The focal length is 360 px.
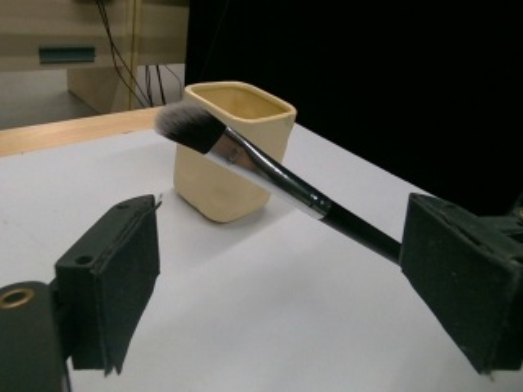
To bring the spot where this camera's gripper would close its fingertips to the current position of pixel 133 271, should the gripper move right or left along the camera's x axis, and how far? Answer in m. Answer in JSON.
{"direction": "left", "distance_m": 0.033}

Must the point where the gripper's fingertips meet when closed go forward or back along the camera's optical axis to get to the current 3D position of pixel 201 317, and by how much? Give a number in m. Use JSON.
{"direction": "forward", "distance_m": 0.134}

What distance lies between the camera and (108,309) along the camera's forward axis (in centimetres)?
6.7

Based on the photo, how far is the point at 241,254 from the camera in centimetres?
31.1

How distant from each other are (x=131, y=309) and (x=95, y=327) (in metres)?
0.015

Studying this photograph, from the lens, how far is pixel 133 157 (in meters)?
0.394

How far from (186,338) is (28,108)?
1.834 metres

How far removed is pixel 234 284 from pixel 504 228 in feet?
0.613

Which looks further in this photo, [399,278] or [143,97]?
[143,97]

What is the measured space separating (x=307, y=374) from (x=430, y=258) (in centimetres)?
17.1

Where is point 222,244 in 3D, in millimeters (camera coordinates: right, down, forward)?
(-35, 43, 316)

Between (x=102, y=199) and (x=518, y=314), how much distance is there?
1.053ft

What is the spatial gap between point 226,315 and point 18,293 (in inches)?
8.06

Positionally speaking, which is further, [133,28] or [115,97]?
[115,97]

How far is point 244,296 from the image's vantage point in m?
0.274

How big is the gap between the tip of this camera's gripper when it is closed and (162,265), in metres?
0.189

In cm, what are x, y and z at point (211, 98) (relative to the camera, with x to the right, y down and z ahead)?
(-4.8, -9.3, 33.6)

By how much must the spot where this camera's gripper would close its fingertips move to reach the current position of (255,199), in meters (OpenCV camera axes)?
(-0.009, -0.004, 0.229)

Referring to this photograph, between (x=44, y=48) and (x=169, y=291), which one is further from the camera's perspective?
(x=44, y=48)

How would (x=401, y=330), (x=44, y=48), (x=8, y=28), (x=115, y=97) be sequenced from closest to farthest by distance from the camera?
(x=401, y=330) < (x=8, y=28) < (x=44, y=48) < (x=115, y=97)

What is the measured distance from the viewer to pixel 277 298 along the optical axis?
0.918ft

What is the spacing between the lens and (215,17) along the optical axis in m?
1.293

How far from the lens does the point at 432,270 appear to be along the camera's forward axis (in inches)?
3.73

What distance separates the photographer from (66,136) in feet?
1.417

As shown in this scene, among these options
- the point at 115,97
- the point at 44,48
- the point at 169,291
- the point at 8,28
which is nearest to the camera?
the point at 169,291

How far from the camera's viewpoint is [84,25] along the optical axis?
1.289 meters

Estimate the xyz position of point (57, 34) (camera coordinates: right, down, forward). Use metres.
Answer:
(-0.744, -0.589, 1.247)
